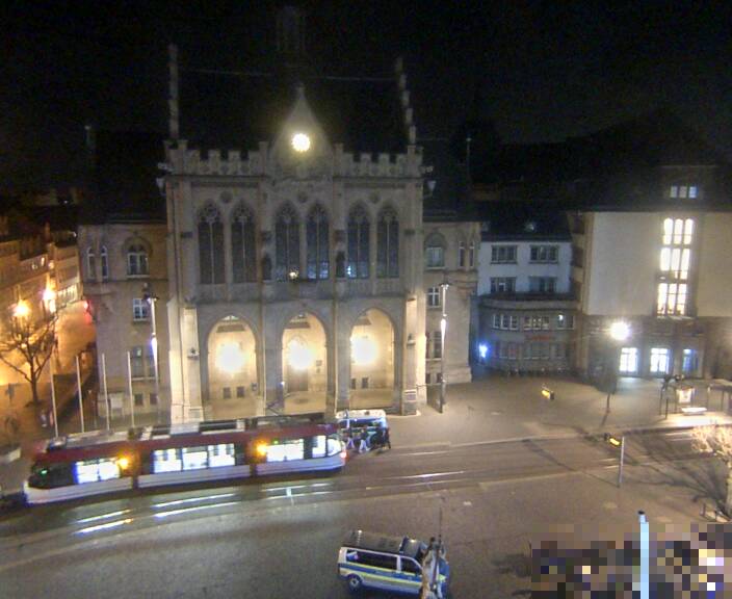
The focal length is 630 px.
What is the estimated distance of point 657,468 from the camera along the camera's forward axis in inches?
1473

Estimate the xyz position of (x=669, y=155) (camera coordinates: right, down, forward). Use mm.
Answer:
(24786, -11776, 51719)

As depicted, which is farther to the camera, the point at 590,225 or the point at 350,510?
the point at 590,225

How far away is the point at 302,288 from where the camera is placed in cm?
4403

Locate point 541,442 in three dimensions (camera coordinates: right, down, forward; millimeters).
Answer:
(11462, 9353, 41375)

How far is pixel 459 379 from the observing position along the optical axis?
5369cm

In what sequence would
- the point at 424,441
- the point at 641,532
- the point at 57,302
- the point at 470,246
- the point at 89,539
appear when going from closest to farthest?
the point at 641,532 < the point at 89,539 < the point at 424,441 < the point at 470,246 < the point at 57,302

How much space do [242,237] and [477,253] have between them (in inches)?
776

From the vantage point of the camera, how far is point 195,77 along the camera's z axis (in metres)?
46.4

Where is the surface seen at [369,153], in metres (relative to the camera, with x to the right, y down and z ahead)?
(0.26, -10.25, 44.38)

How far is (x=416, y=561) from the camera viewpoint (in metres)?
25.4

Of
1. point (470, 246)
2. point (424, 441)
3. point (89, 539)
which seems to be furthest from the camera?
point (470, 246)

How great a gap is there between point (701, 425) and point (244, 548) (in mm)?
32521

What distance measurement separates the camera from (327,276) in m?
44.8

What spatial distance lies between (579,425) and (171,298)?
29.5m

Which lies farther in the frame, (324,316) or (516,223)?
(516,223)

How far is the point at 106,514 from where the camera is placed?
31906 mm

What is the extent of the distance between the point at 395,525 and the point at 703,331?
3598cm

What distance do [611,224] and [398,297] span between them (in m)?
20.6

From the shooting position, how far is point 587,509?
3222cm

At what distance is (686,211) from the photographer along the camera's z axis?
52000 mm

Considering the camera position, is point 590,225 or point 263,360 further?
point 590,225

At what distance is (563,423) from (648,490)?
10251 millimetres
